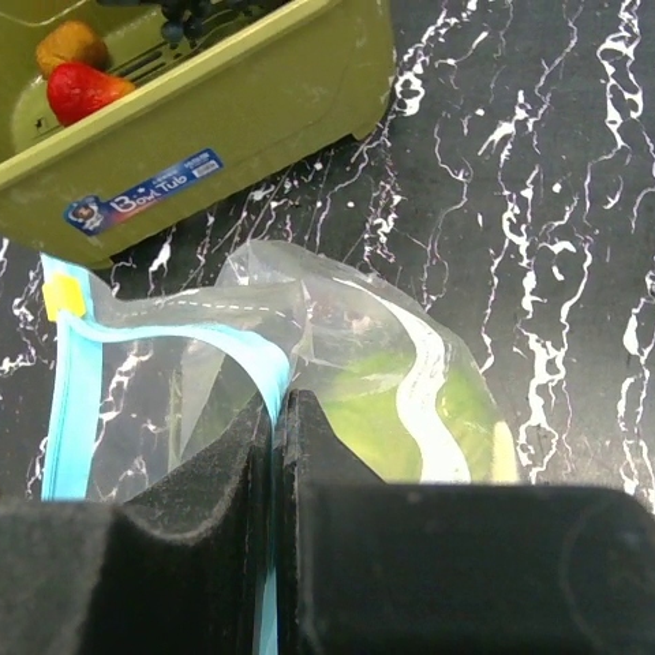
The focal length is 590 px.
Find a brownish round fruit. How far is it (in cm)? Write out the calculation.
Location: (70, 44)
Endpoints: (36, 52), (104, 42)
Size in pixels = sqrt((104 - 36)^2 + (52 - 42)^2) = 69 px
True size ≈ 6.3 cm
Depth = focal length * true size / size in pixels = 590 * 6.3 / 69 = 53.9 cm
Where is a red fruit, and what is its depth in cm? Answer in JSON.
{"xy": [83, 92], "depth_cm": 50.1}
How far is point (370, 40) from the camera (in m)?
0.390
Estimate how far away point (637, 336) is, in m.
0.386
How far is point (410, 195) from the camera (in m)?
0.462
